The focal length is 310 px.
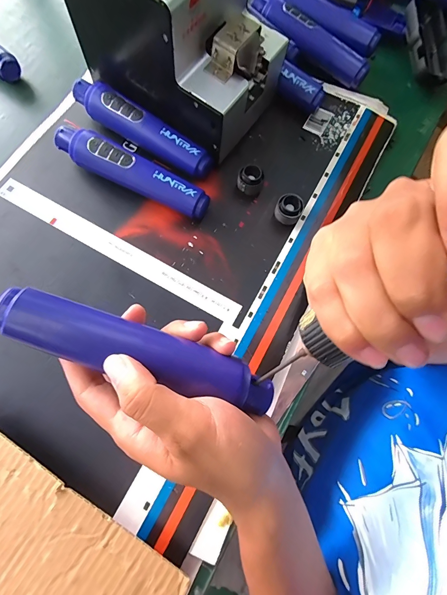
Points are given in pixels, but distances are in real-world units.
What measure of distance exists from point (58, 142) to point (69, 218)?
0.08m

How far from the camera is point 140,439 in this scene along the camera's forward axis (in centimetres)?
17.6

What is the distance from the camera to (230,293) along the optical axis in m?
0.33

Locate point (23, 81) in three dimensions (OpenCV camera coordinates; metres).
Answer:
(-0.251, -0.271, 0.394)

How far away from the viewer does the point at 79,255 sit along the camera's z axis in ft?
1.09

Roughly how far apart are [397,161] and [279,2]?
24.9 cm

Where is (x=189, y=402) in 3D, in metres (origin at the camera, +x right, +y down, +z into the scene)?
(-0.018, 0.057, 0.172)

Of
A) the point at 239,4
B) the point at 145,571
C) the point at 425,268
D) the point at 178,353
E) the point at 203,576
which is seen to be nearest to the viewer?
the point at 425,268

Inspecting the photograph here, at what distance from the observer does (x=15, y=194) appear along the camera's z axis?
34.3 centimetres

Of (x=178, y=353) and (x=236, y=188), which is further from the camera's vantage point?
(x=236, y=188)

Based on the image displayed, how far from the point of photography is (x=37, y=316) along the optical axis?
0.18m

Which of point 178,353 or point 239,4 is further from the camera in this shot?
point 239,4

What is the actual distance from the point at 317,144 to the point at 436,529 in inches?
15.50

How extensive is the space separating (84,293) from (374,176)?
0.36 metres

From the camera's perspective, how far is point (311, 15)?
0.40 meters

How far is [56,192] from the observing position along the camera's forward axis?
34.7 centimetres

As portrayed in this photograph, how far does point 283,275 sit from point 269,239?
4.5 centimetres

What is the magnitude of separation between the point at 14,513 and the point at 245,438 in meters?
0.21

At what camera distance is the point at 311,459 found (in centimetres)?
38.2

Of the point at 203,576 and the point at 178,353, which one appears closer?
the point at 178,353

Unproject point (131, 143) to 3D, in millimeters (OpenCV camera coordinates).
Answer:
(-108, -181, 369)

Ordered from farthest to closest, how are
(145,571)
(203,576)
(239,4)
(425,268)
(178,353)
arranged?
(239,4), (203,576), (145,571), (178,353), (425,268)

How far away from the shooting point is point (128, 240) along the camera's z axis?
0.34m
